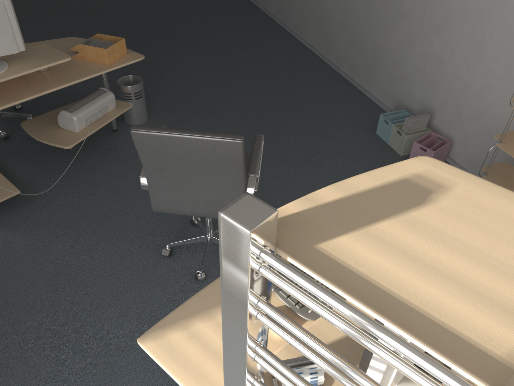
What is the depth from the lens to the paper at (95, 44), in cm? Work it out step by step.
Edges: (80, 43), (115, 43)
Real size across the line of sight: about 24.8 cm
Size in the image = 115 - 80 = 35 px
Focal length: about 450 px
Distance from the camera = focal length * real size / size in the image = 450 * 24.8 / 35 = 318.9 cm
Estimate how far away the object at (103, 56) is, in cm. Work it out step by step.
Edges: (72, 56), (123, 56)
Real size across the line of sight: about 36.6 cm
Size in the image = 123 - 72 = 51 px
Distance from the camera = focal length * real size / size in the image = 450 * 36.6 / 51 = 322.9 cm
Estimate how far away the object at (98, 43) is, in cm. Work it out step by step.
Edges: (70, 48), (125, 48)
Real size across the line of sight: about 39.3 cm
Size in the image = 125 - 70 = 55 px
Distance from the camera = focal length * real size / size in the image = 450 * 39.3 / 55 = 321.5 cm
